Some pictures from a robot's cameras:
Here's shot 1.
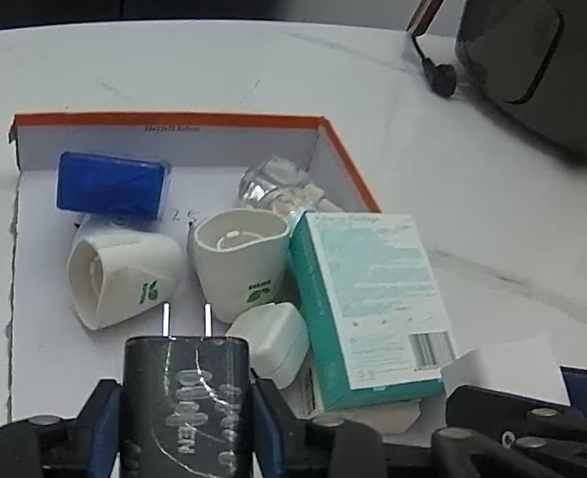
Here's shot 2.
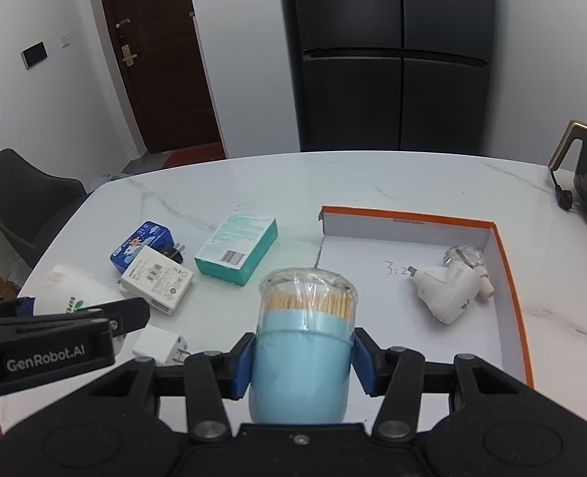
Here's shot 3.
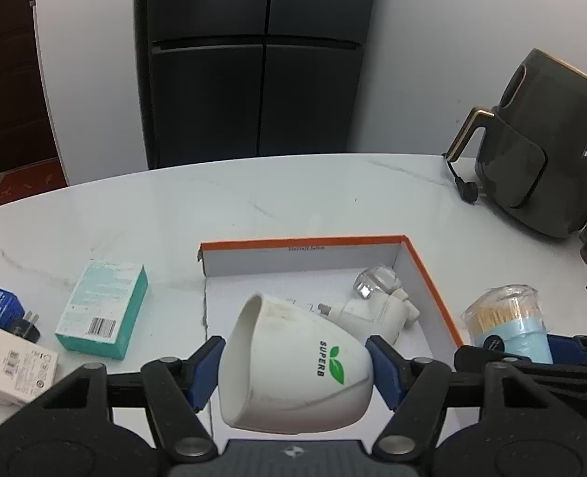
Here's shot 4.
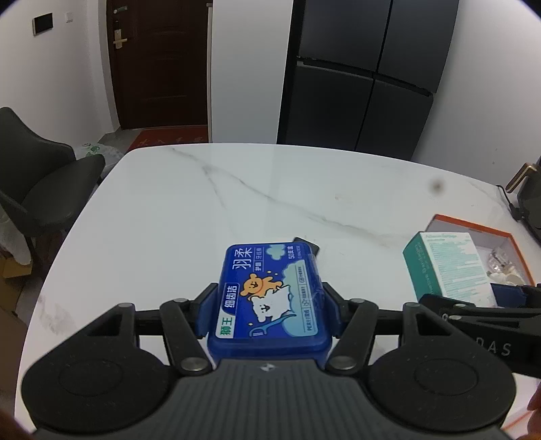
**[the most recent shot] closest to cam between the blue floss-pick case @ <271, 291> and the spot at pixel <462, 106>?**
the blue floss-pick case @ <271, 291>

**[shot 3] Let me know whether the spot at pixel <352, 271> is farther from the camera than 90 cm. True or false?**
false

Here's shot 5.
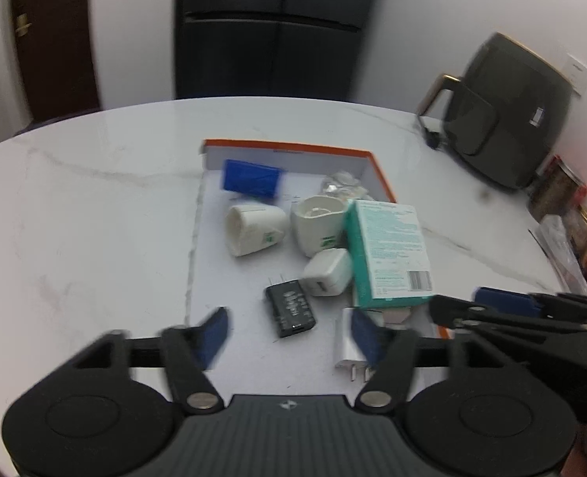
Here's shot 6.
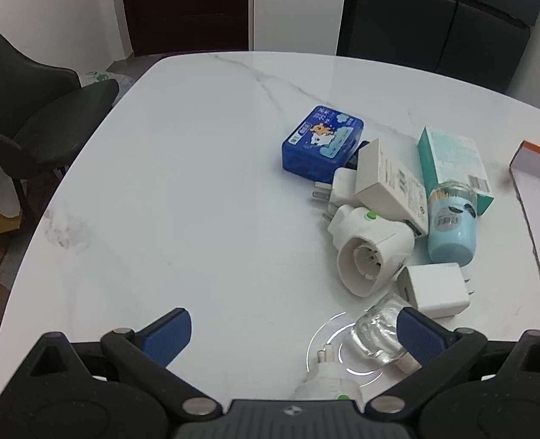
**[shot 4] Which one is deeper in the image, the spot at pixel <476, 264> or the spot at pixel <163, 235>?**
the spot at pixel <163, 235>

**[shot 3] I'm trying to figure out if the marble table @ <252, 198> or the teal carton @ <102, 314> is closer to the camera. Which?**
the teal carton

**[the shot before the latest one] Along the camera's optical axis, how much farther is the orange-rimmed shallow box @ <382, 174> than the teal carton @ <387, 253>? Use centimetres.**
11.0 cm

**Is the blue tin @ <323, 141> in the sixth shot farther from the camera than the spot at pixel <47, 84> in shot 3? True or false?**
false

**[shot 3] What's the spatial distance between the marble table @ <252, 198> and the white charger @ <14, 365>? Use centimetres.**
37.0 cm

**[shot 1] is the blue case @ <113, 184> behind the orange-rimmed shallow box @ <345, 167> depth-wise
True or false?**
false

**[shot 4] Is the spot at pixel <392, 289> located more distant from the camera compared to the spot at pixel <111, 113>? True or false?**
false

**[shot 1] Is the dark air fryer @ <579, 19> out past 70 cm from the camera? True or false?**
false

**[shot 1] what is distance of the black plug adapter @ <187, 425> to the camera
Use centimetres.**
13.4 cm

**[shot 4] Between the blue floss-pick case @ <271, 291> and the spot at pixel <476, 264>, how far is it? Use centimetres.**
17.7 cm

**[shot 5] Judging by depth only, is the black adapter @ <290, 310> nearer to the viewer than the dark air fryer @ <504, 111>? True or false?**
true

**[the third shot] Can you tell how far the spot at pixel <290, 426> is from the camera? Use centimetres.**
11.0 cm

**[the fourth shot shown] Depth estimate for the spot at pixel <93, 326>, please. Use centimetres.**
7.1 cm

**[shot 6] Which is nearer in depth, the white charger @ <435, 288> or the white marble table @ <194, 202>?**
the white charger

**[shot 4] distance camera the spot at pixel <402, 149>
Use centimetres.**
132.9 cm

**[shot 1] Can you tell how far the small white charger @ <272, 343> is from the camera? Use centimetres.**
28.0 cm

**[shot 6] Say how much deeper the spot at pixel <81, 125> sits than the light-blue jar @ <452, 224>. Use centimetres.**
61.9 cm

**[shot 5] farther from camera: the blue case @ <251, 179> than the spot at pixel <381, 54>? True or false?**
false

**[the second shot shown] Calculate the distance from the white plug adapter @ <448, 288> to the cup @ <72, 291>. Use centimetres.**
31.2 cm

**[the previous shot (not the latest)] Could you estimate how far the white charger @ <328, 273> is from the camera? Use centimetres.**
25.5 cm

